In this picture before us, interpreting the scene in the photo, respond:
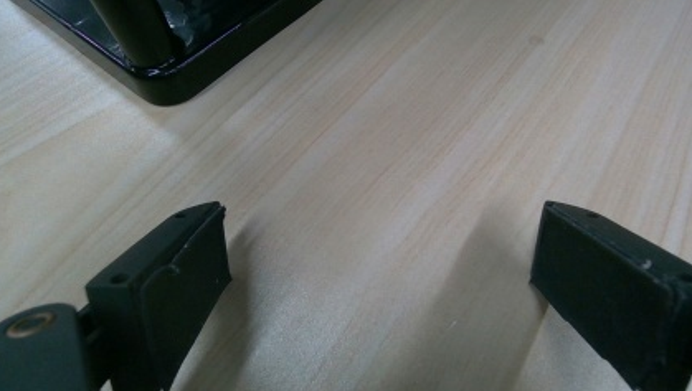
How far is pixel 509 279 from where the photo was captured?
0.101 metres

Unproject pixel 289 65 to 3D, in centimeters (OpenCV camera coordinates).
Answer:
(-2.2, -5.0, 13.8)

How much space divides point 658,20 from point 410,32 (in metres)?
0.108

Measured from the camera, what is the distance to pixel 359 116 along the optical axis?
0.416 ft

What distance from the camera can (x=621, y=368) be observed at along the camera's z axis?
65 millimetres

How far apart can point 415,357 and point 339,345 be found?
2.0 centimetres

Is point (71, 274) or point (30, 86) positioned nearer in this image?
point (71, 274)

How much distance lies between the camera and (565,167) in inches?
4.65

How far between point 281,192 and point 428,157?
0.163ft

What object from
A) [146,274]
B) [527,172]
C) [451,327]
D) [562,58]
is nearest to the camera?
[146,274]

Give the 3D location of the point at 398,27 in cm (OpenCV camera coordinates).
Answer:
(2.2, -7.0, 15.0)

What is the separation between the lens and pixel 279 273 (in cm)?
10.1

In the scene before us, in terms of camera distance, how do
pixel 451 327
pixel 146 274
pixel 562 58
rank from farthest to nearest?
pixel 562 58 → pixel 451 327 → pixel 146 274

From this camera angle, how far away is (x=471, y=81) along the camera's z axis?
0.136m

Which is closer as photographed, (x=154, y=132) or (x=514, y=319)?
(x=514, y=319)

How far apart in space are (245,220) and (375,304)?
4.6cm

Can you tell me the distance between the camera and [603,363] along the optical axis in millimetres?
91

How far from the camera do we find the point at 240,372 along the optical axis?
0.292ft

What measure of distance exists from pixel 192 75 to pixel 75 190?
5.3 centimetres

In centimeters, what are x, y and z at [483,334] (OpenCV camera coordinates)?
(3.6, 3.7, 9.4)

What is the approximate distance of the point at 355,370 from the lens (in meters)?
0.090

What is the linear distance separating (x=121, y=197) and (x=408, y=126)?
0.096 meters

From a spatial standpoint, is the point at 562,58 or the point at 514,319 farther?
the point at 562,58
